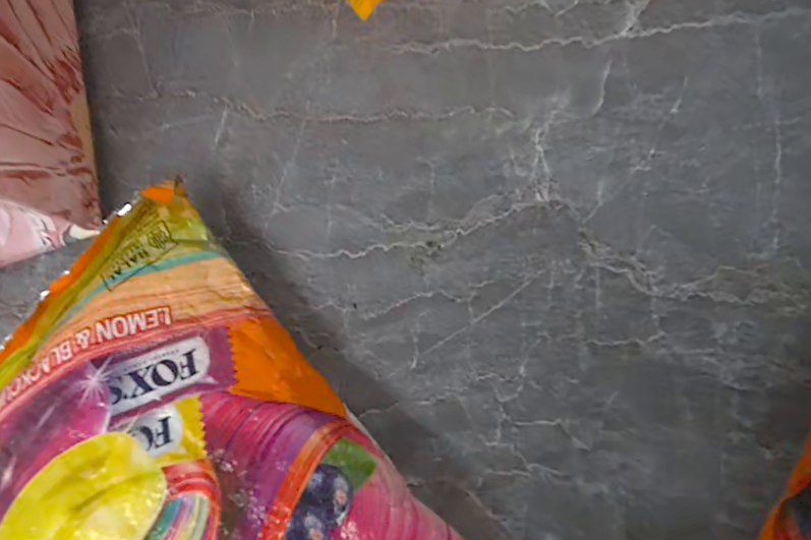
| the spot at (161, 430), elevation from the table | 3.9 centimeters |
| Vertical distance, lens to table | 18.0 centimeters |
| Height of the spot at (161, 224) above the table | 2.0 centimeters |
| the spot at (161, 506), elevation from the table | 4.1 centimeters |
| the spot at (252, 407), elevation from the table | 3.5 centimeters |
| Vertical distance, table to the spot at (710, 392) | 0.0 centimeters |
